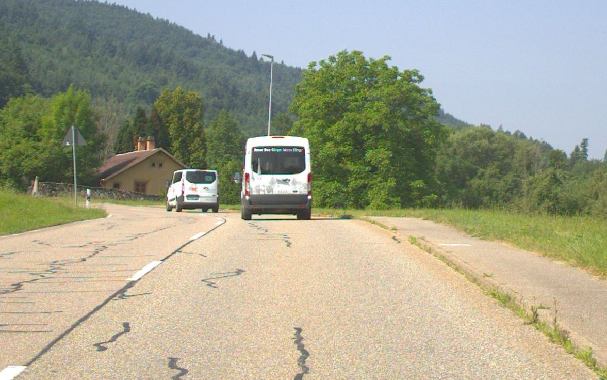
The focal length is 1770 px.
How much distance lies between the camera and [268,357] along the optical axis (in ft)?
40.2

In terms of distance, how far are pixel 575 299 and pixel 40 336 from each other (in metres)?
5.20

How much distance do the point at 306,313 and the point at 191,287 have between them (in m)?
3.24

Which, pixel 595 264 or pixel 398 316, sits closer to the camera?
pixel 398 316

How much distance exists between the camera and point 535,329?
14273 mm

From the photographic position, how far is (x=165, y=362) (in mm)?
11962

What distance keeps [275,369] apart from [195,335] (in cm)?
211

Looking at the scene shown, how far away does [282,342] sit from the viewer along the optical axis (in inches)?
524

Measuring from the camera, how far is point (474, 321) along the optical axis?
14.9 metres

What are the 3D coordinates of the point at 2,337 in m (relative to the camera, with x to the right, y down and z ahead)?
(-2.30, 1.11, 13.52)

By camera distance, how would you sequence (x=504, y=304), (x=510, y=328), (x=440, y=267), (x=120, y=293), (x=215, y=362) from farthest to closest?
(x=440, y=267) > (x=120, y=293) > (x=504, y=304) > (x=510, y=328) > (x=215, y=362)

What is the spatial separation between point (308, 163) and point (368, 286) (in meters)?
32.2

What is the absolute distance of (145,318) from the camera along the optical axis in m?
15.1

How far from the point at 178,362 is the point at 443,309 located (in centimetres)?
455

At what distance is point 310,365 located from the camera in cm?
1181

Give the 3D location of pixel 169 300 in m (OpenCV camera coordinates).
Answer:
(-1.28, 1.05, 16.95)

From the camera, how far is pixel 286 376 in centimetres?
1137

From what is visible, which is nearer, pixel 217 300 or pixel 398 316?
pixel 398 316

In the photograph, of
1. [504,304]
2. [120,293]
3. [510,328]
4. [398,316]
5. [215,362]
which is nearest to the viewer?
[215,362]

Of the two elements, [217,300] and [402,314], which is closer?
[402,314]

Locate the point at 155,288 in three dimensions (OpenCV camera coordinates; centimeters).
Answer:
(-155, 102, 1851)

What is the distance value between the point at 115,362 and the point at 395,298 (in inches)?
221

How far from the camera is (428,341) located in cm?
1343
